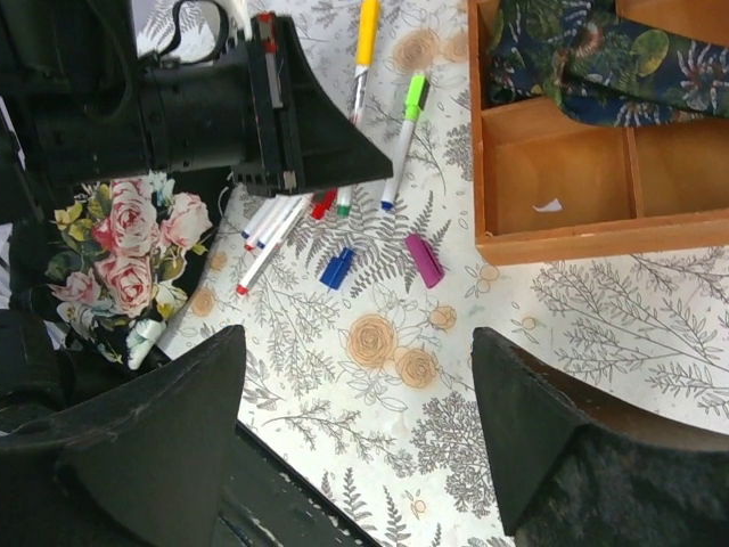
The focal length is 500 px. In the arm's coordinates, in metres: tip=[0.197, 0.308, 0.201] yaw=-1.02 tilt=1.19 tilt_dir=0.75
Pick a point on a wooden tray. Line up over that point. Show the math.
Wooden tray: pixel (648, 226)
Where the gripper would land: (500, 374)
Error right in the picture ≈ 0.091 m
Error up in the picture ≈ 0.071 m
Picture right, in the arm's axes = (cos(yaw), sin(yaw)) = (cos(-1.02), sin(-1.02)) = (0.523, -0.852)
Picture up, in the arm's axes = (-sin(yaw), cos(yaw)) = (0.852, 0.523)
Move = error right × picture right + error up × picture up = 0.091 × (0.523, -0.852) + 0.071 × (0.852, 0.523) = (0.108, -0.040) m
Target = tip + move = (0.197, 0.308) + (0.108, -0.040) = (0.305, 0.268) m
Distance to move = √(0.108² + (-0.040)²) = 0.115 m
Lined up to begin with (within 0.02 m)? 0.115 ≥ 0.02, so no
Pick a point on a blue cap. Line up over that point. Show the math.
Blue cap: pixel (336, 268)
Where the gripper would land: (500, 374)
Error right in the picture ≈ -0.116 m
Error up in the picture ≈ 0.083 m
Picture right, in the arm's axes = (cos(yaw), sin(yaw)) = (cos(-1.02), sin(-1.02)) = (0.523, -0.852)
Picture up, in the arm's axes = (-sin(yaw), cos(yaw)) = (0.852, 0.523)
Move = error right × picture right + error up × picture up = -0.116 × (0.523, -0.852) + 0.083 × (0.852, 0.523) = (0.010, 0.142) m
Target = tip + move = (0.197, 0.308) + (0.010, 0.142) = (0.207, 0.450) m
Distance to move = √(0.010² + 0.142²) = 0.142 m
Lined up to begin with (within 0.02 m)? 0.142 ≥ 0.02, so no
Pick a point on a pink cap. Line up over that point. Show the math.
Pink cap: pixel (424, 260)
Where the gripper would land: (500, 374)
Error right in the picture ≈ -0.045 m
Error up in the picture ≈ 0.081 m
Picture right, in the arm's axes = (cos(yaw), sin(yaw)) = (cos(-1.02), sin(-1.02)) = (0.523, -0.852)
Picture up, in the arm's axes = (-sin(yaw), cos(yaw)) = (0.852, 0.523)
Move = error right × picture right + error up × picture up = -0.045 × (0.523, -0.852) + 0.081 × (0.852, 0.523) = (0.045, 0.081) m
Target = tip + move = (0.197, 0.308) + (0.045, 0.081) = (0.242, 0.389) m
Distance to move = √(0.045² + 0.081²) = 0.093 m
Lined up to begin with (within 0.02 m)? 0.093 ≥ 0.02, so no
